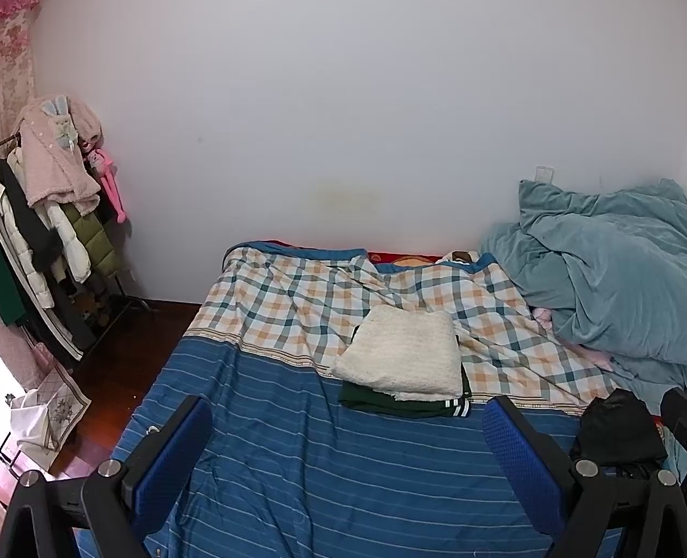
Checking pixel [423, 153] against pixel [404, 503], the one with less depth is pixel [404, 503].
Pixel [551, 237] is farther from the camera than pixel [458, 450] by 30.1 cm.
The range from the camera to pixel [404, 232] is 131.4 cm.
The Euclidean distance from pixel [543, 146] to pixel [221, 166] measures 128.5 cm.
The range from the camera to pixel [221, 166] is 127.4 cm.
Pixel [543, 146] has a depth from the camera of 101.0 cm.
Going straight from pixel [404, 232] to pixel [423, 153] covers 33.6 cm.
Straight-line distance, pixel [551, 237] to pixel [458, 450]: 77.0 cm.
